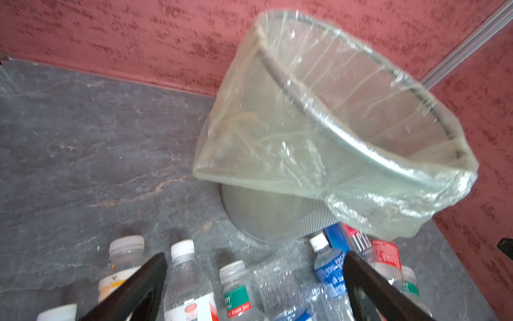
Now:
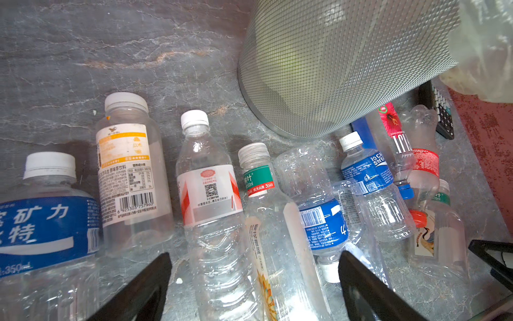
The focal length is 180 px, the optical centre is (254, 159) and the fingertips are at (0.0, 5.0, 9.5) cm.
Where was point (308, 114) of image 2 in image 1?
[280, 228]
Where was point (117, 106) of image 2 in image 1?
[120, 251]
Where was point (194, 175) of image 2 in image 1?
[179, 312]
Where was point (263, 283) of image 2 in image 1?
out of view
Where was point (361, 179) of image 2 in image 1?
[331, 282]
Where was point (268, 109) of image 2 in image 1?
[246, 223]
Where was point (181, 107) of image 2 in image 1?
[172, 229]
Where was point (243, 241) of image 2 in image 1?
out of view
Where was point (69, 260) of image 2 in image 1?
out of view
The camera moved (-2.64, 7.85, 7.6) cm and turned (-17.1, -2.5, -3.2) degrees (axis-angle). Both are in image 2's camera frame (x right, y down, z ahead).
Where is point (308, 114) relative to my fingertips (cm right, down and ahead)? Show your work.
Match in image 1: (280, 228)
Lens distortion: small, but non-square pixels can throw off triangulation
Depth ≈ 24.8 cm
Right of the camera ≈ 7.4 cm
Down from the camera ≈ -5.8 cm
Offset = (right, down, depth) - fingertips = (7.4, -5.8, 24.8) - (0.0, 5.0, 9.5) = (7.4, -10.8, 15.3) cm
Would the fingertips close on that exact spot? no
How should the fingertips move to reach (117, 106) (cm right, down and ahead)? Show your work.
Match in image 1: (120, 251)
Lens distortion: small, but non-square pixels can throw off triangulation
Depth ≈ 18.4 cm
Right of the camera ≈ -14.1 cm
Down from the camera ≈ -5.1 cm
Offset = (right, down, depth) - fingertips = (-14.1, -5.1, 18.4) - (0.0, 5.0, 9.5) = (-14.1, -10.1, 8.9) cm
Would the fingertips close on that exact spot? no
